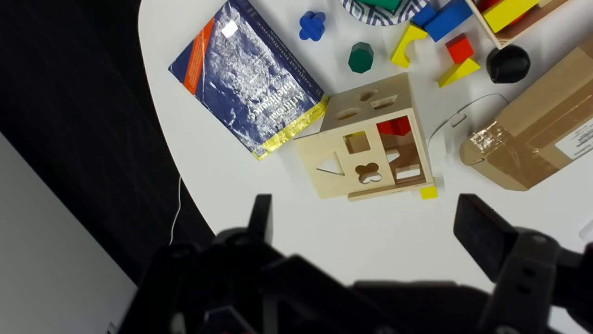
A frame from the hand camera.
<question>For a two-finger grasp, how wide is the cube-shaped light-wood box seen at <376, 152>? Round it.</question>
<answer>19 cm</answer>
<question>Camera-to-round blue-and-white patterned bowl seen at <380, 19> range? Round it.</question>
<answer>51 cm</answer>
